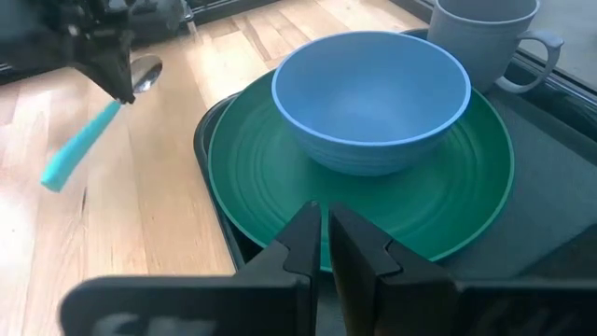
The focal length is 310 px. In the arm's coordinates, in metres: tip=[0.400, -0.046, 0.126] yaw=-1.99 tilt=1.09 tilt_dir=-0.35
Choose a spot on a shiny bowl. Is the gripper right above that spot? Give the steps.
Shiny bowl: at (371, 87)
Spot straight below the gripper: (338, 318)
Offset right in the picture ≈ 0.049 m
Offset up in the picture ≈ 0.196 m
Picture right, in the arm's axes = (cos(yaw), sin(yaw)) = (cos(-1.99), sin(-1.99)) = (-0.407, -0.913)
Picture up, in the arm's axes = (-sin(yaw), cos(yaw)) = (0.913, -0.407)
Move = offset right × picture right + offset up × picture up = 0.049 × (-0.407, -0.913) + 0.196 × (0.913, -0.407) = (0.159, -0.125) m
Goal = tip + move = (0.400, -0.046) + (0.159, -0.125) = (0.559, -0.171) m
Length of the move = √(0.159² + (-0.125)²) = 0.202 m
Lined up (within 0.02 m)? 0.202 ≥ 0.02, so no
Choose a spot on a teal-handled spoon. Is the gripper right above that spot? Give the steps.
Teal-handled spoon: at (145, 66)
Spot straight below the gripper: (338, 318)
Offset right in the picture ≈ -0.202 m
Offset up in the picture ≈ 0.267 m
Picture right, in the arm's axes = (cos(yaw), sin(yaw)) = (cos(-1.99), sin(-1.99)) = (-0.407, -0.913)
Picture up, in the arm's axes = (-sin(yaw), cos(yaw)) = (0.913, -0.407)
Move = offset right × picture right + offset up × picture up = -0.202 × (-0.407, -0.913) + 0.267 × (0.913, -0.407) = (0.326, 0.076) m
Goal = tip + move = (0.400, -0.046) + (0.326, 0.076) = (0.726, 0.030) m
Length of the move = √(0.326² + 0.076²) = 0.335 m
Lined up (within 0.02 m)? 0.335 ≥ 0.02, so no
